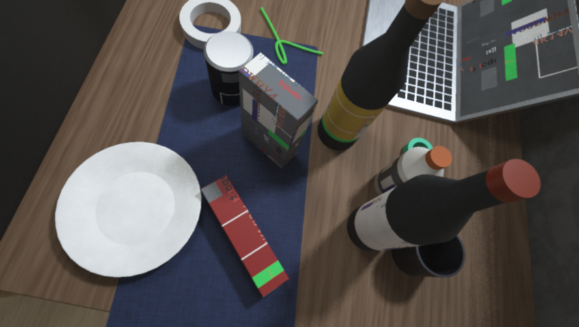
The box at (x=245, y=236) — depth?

around 43.7 cm

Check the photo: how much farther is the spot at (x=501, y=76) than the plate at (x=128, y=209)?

around 8.8 cm

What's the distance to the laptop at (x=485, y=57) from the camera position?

around 58.6 cm

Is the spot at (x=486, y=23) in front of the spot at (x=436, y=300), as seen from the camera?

no

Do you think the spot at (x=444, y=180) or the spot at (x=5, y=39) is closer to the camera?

the spot at (x=444, y=180)

